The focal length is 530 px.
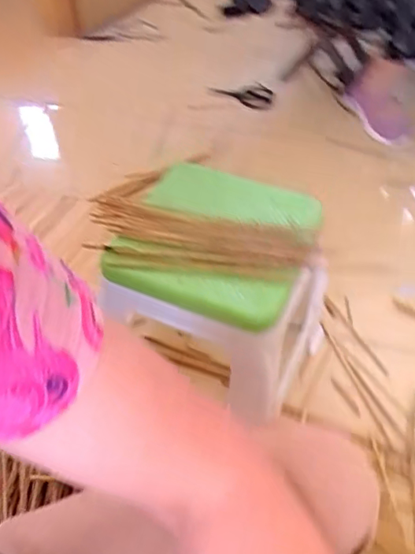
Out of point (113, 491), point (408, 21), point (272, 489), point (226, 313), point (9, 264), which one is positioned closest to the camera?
point (9, 264)

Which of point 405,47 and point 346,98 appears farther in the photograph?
point 346,98

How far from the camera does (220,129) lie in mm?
1569

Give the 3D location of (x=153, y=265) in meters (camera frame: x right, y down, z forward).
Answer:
(-0.068, -0.015, 0.679)

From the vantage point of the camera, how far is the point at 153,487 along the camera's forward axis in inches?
10.70

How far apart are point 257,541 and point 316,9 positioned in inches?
58.70

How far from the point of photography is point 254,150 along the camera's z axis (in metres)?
1.528

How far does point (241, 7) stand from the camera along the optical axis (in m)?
2.052

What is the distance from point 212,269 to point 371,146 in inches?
38.18

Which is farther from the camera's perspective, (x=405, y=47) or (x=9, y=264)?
(x=405, y=47)

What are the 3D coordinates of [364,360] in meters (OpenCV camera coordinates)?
(0.284, 0.151, 0.961)

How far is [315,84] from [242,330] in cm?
120.8

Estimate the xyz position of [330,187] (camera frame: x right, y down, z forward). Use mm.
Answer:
(353, -255, 1552)

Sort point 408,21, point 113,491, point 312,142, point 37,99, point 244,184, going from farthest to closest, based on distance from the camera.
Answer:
point 37,99, point 312,142, point 408,21, point 244,184, point 113,491

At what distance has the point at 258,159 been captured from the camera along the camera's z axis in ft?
5.056

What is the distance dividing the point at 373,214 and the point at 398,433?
2.719 ft

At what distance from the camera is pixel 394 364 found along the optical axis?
39.11 inches

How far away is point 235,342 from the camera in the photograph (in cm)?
65.8

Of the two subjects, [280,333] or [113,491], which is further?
[280,333]

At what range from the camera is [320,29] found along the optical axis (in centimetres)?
163.1

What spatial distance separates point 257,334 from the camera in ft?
2.097

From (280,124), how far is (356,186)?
28.5cm

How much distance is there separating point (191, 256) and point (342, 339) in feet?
1.427
